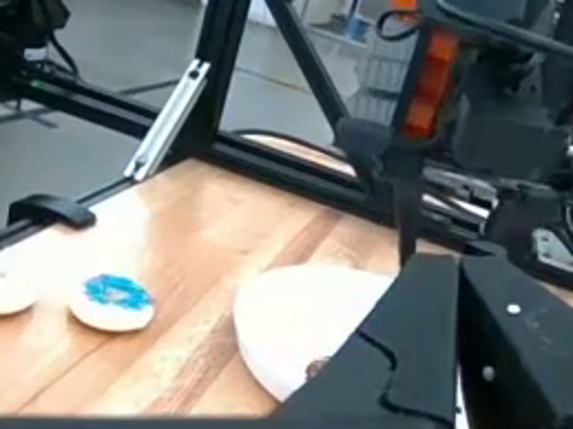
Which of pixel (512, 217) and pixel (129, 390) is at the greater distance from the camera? Pixel (512, 217)
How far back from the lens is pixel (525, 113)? ~39.3 centimetres
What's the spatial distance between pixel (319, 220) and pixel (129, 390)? ~33.7 centimetres
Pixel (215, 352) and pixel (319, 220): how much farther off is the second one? ~25.1 centimetres
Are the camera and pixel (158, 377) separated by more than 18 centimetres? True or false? True
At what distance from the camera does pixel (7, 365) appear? ~41.1 centimetres
